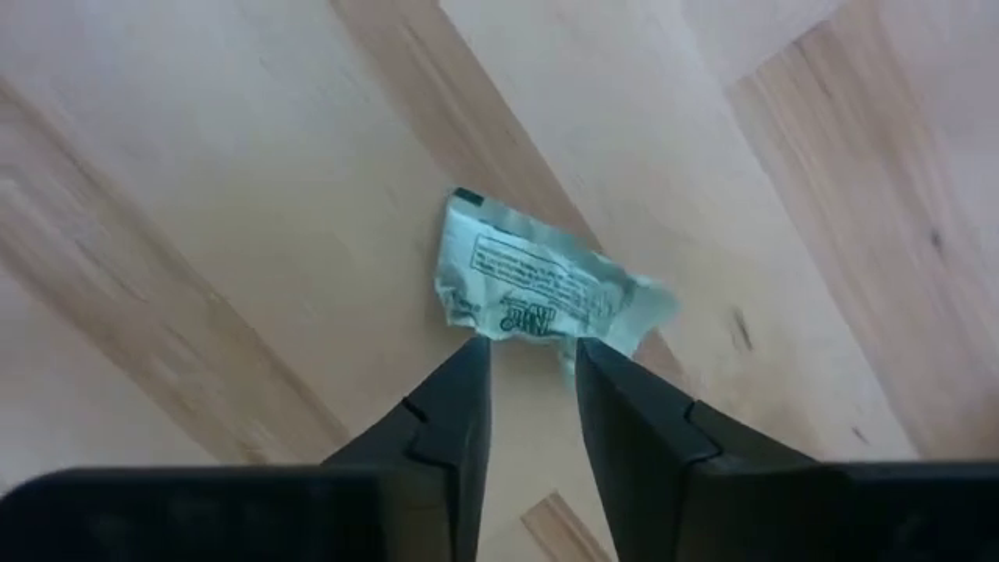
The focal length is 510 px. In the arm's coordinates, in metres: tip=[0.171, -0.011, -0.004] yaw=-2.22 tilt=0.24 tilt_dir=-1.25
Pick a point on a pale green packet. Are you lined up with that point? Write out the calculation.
Pale green packet: at (525, 286)
Going straight down, the gripper lands at: (534, 350)
Error right in the image ~ -0.003 m
Error up in the image ~ 0.016 m
Image right, in the arm's axes = (cos(yaw), sin(yaw)) = (cos(-2.22), sin(-2.22)) = (-0.605, -0.797)
Image up, in the arm's axes = (-sin(yaw), cos(yaw)) = (0.797, -0.605)
Move = error right * image right + error up * image up = -0.003 * (-0.605, -0.797) + 0.016 * (0.797, -0.605) = (0.015, -0.007) m
Target = tip + move = (0.171, -0.011) + (0.015, -0.007) = (0.186, -0.018) m
Distance to move = sqrt(0.015**2 + (-0.007)**2) = 0.017 m
Lined up (within 0.02 m)? 0.017 < 0.02, so yes
